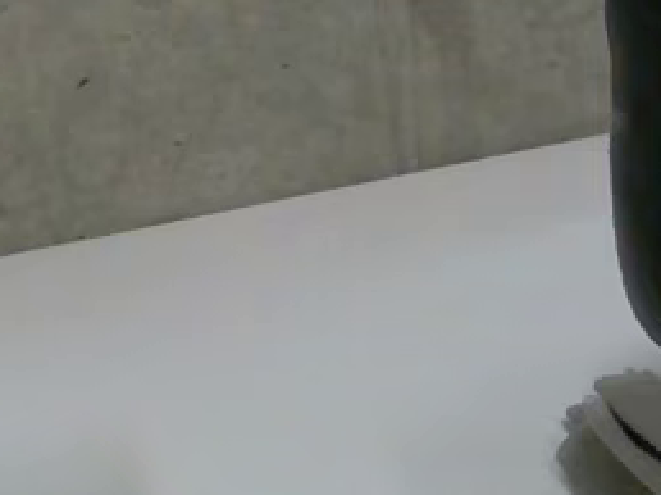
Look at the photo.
measured distance the spot at (295, 298) to the spot at (559, 147) (metres) ... 0.27
the spot at (206, 70) z-depth (metres) ... 0.64
nearer the camera, the spot at (354, 362) or the spot at (124, 62) ... spot at (354, 362)
greater camera distance (the spot at (295, 298), the spot at (559, 147)) ... spot at (559, 147)
